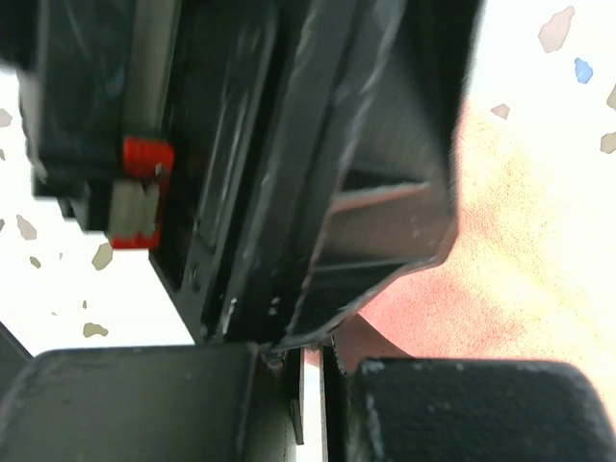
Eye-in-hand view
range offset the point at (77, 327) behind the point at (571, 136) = 0.071 meters.
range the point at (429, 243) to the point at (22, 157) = 0.265 meters.
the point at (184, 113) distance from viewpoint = 0.064 meters.
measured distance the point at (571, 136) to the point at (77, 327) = 0.291 meters.
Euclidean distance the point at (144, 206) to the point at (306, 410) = 0.171 meters.
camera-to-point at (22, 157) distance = 0.239 meters.
